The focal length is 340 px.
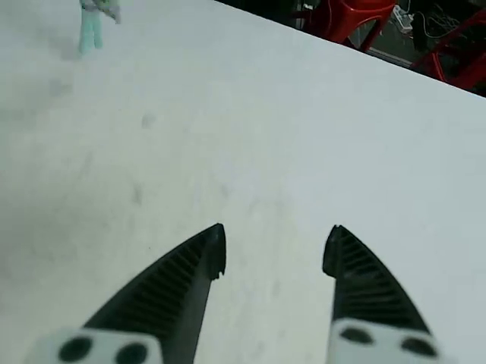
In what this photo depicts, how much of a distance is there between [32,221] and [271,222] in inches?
7.56

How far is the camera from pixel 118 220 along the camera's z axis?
0.276 m

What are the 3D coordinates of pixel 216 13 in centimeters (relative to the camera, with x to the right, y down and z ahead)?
(-4.1, -19.7, 40.0)

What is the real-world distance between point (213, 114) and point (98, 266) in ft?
0.571

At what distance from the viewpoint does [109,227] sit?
0.890 ft

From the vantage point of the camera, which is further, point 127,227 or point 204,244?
point 127,227

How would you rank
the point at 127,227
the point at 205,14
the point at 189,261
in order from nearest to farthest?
the point at 189,261 → the point at 127,227 → the point at 205,14

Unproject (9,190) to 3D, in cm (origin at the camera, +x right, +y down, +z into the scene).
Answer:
(-18.3, 0.6, 26.0)

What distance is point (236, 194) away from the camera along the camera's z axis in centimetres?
31.7

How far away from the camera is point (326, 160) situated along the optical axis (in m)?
0.367

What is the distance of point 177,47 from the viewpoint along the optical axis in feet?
1.191

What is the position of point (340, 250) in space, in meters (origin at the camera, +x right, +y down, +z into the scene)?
(0.031, 0.023, 0.117)

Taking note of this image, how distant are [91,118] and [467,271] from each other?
0.407m

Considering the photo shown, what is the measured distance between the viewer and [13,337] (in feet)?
0.741

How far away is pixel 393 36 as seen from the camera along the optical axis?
1.710m

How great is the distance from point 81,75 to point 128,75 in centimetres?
4.1

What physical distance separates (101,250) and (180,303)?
19.7 cm

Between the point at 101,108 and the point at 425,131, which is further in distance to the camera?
the point at 425,131

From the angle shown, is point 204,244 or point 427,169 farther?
point 427,169

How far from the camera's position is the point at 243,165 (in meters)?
0.332

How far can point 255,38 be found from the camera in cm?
40.5

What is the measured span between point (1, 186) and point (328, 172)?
0.290 metres

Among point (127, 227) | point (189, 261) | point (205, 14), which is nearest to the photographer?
point (189, 261)
